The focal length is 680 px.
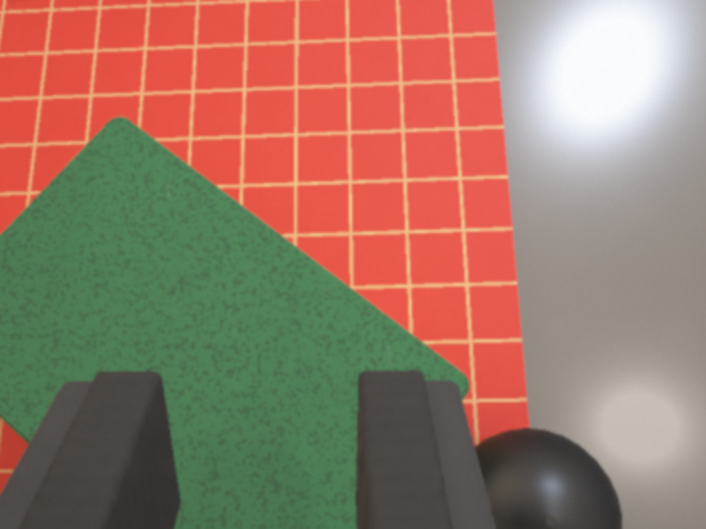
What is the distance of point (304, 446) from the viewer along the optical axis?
147mm

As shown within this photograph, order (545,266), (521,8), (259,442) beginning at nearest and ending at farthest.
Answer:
(259,442), (545,266), (521,8)

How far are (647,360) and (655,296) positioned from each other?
19 mm

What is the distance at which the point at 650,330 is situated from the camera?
191 mm

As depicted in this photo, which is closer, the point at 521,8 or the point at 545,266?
the point at 545,266

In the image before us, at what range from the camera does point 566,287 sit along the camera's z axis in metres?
0.20

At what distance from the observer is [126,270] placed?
16.1cm

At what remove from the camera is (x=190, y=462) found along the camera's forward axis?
14.8cm

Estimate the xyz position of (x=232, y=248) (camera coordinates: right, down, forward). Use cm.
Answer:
(-2.9, -0.4, 16.2)

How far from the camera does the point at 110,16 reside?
0.746 ft

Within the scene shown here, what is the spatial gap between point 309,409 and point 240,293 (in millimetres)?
31

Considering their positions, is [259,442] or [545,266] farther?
[545,266]

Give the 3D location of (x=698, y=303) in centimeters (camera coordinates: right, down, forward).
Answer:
(9.8, 1.1, 19.2)

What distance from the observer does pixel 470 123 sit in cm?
21.0

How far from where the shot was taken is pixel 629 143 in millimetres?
207

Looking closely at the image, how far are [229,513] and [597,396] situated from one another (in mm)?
104

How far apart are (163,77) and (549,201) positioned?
0.418 feet
